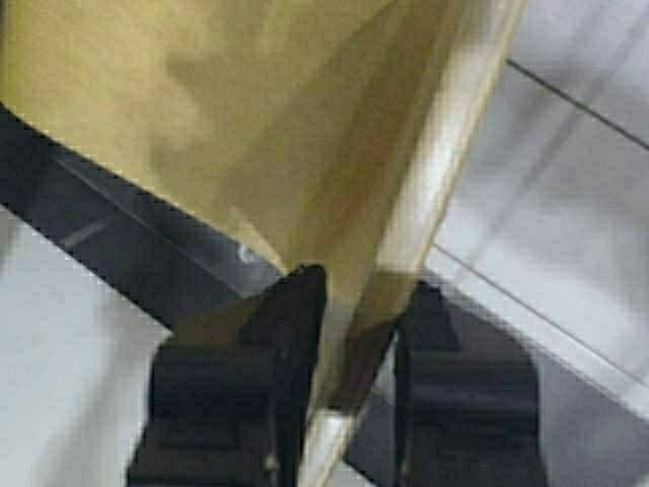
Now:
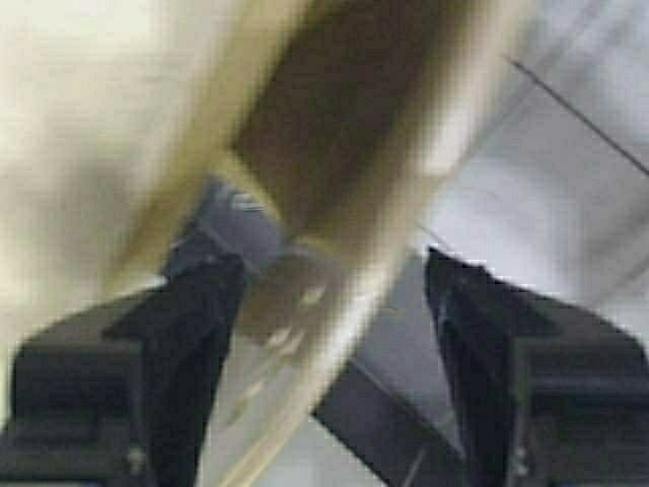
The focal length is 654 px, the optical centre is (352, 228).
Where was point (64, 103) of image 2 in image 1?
out of view
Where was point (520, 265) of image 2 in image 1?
[463, 213]
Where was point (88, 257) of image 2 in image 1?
out of view
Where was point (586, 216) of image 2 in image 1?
[519, 150]
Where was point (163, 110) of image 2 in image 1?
out of view
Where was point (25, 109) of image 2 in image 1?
out of view
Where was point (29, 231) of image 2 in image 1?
out of view
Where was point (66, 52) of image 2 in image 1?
out of view
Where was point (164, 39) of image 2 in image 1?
out of view
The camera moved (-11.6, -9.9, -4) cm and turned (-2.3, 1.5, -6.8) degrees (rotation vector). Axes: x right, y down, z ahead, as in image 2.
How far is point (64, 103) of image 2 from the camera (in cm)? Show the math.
Match in image 1: out of view, so can't triangulate
Depth ≈ 32.0 cm
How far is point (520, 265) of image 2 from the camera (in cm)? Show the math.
Match in image 1: (463, 213)
Lens distortion: small
Without the rotation = (463, 213) rotated by (2.3, -1.5, 6.8) degrees = (448, 199)
Disparity in x = 448 - 520 = -72 px
Pixels from centre = 448 - 352 = 96 px
Depth = (focal length · move right - pixels from centre · move ahead) / disparity = (654 · (-11.6) - 96 · (-4)) / (-72) = (-7586.4 - (-384)) / (-72) = -7202.4 / (-72) = 100.0 cm
